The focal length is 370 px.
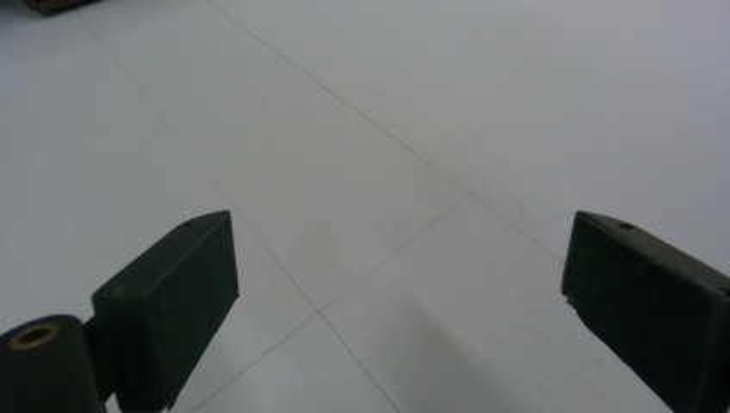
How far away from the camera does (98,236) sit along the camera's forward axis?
0.183 metres

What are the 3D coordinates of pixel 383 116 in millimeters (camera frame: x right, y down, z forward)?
(12, -55, 227)

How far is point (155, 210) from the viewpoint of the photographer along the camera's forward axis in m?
0.191

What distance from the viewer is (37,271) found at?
0.567ft

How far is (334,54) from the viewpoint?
0.269m

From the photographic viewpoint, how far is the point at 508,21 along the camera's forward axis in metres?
0.284

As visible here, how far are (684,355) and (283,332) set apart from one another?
0.413ft

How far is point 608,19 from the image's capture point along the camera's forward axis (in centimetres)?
27.9

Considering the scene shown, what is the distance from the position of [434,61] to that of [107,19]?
0.896ft

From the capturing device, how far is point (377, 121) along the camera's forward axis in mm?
224

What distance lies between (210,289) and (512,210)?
0.483ft

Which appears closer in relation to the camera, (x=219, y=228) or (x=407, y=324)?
(x=219, y=228)

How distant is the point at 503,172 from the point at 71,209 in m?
0.227

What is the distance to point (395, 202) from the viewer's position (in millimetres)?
188

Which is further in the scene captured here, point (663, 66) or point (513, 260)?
point (663, 66)

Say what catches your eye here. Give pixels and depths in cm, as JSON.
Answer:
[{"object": "bare white tabletop", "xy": [388, 129], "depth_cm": 22.0}]

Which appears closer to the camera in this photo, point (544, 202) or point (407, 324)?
point (407, 324)

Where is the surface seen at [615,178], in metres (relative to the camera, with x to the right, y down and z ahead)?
(0.129, -0.015, 0.190)
